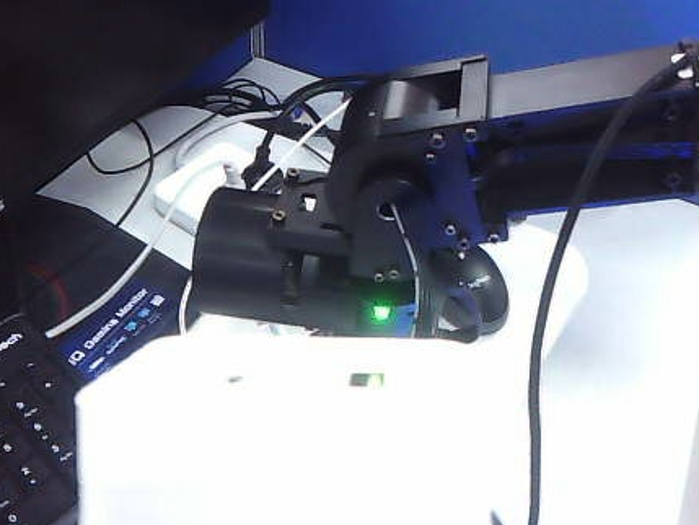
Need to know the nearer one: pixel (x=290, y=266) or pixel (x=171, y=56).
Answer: I'd say pixel (x=290, y=266).
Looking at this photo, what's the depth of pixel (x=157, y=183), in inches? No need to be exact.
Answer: Somewhere near 27 in.
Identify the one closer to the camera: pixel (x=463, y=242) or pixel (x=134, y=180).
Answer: Looks like pixel (x=463, y=242).
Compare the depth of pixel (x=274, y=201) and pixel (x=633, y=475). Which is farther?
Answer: Pixel (x=633, y=475) lies farther out.
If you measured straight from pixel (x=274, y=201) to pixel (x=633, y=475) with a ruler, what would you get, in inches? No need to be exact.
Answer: Close to 15 in.
